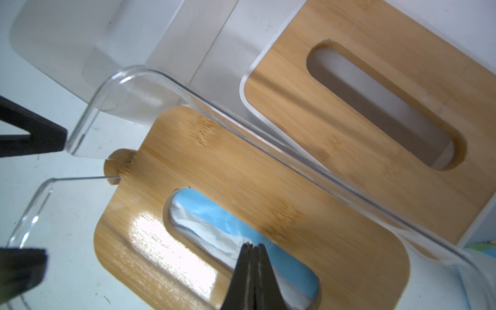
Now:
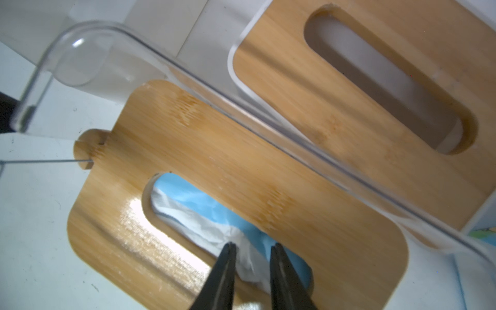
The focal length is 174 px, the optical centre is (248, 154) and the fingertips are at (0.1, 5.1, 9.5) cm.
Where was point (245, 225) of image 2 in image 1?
[257, 237]
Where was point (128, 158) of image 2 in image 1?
[152, 174]
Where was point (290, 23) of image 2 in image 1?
[294, 56]
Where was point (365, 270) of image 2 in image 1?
[368, 278]
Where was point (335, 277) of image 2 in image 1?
[340, 285]
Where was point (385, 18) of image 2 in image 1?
[377, 52]
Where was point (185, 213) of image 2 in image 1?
[201, 225]
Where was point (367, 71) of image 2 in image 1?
[365, 94]
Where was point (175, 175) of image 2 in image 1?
[193, 190]
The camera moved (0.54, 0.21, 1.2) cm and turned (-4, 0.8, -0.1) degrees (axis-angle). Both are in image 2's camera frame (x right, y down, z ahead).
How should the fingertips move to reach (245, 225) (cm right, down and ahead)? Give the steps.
Match in image 1: (257, 237)
Lens distortion: small
With the camera's turn undone = (257, 237) rotated by (4, -0.8, 0.1) degrees = (254, 223)
Shift in x = 254 − 245 = 9 px, too small to triangulate
Estimated depth ≈ 9.4 cm
Right of the camera ≈ -0.2 cm
Down from the camera ≈ 3.6 cm
From the fingertips = (right, down, depth) − fingertips = (-0.2, 3.6, 9.4) − (0.1, 5.1, 9.5) = (-0.3, -1.5, -0.1) cm
Would the fingertips close on that exact spot? maybe
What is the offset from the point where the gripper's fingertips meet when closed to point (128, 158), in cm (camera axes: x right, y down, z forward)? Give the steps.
Match in image 1: (152, 174)
Lens distortion: small
With the camera's turn undone = (152, 174) rotated by (4, -0.8, 0.1) degrees = (149, 162)
Shift in x = 149 − 128 = 21 px
Pixels from centre = 149 − 248 = -99 px
Depth = (focal length × move right − pixels from centre × move ahead) / shift = (174 × 0.54 − (-99) × 1.2) / 21 = (93.96 − (-118.8)) / 21 = 212.76 / 21 = 10.1 cm
Right of the camera = (x − centre x) × depth / focal length = (128 − 248) × 10.1 / 174 = -7.0 cm
Down from the camera = (y − centre y) × depth / focal length = (158 − 154) × 10.1 / 174 = 0.2 cm
From the fingertips = (right, down, depth) − fingertips = (-7.0, 0.2, 10.1) − (0.1, 5.1, 9.5) = (-7.1, -4.9, 0.6) cm
Would the fingertips close on that exact spot? no
